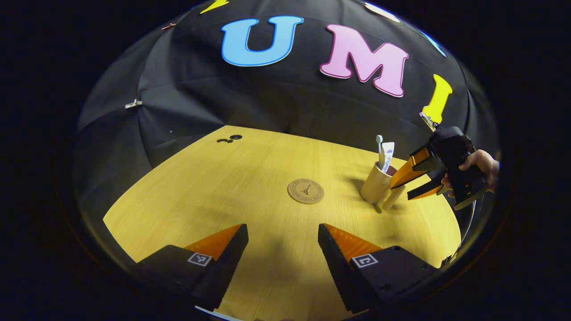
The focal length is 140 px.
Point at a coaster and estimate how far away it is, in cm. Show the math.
Pixel: (305, 191)
Opposite edges: (288, 185), (323, 197)
Size in pixels = √((323 − 288)² + (197 − 185)²) = 37 px
Physical size ≈ 8.8 cm
Depth = focal length × physical size / size in pixels = 140 × 8.8 / 37 = 33.3 cm
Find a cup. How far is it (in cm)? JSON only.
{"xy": [375, 184], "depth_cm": 29.0}
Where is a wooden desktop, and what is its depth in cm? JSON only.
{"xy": [214, 187], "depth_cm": 29.2}
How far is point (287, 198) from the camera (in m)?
0.300
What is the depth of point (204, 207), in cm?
23.7
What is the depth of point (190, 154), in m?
0.386
